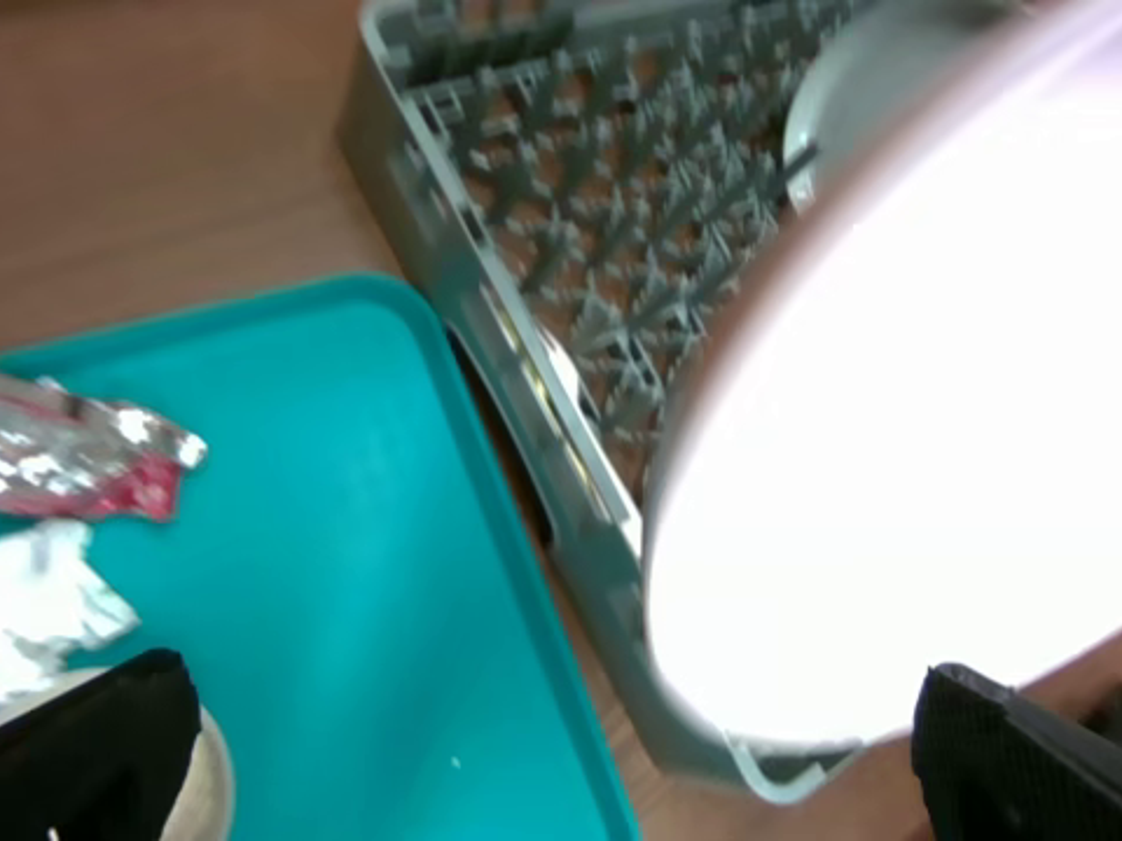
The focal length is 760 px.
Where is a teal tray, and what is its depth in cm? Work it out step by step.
Pixel: (337, 580)
Endpoints: (73, 662), (526, 539)
Size in pixels = sqrt((526 - 73)^2 + (662 - 539)^2) = 469 px
True size ≈ 24.6 cm
Distance = focal length * true size / size in pixels = 760 * 24.6 / 469 = 39.9 cm
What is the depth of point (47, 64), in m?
0.462
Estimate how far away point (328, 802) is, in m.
0.402
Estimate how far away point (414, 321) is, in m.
0.483
